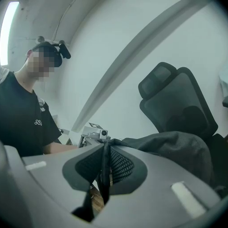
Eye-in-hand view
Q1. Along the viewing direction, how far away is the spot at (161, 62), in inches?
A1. 16 in

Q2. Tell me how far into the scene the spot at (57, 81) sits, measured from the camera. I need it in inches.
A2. 67 in

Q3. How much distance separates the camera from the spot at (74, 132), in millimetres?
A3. 1776 mm

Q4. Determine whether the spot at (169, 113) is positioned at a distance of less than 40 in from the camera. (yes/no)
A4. Yes

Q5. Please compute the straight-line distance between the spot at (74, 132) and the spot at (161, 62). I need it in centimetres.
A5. 229 cm

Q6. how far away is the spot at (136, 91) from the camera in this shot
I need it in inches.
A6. 28 in

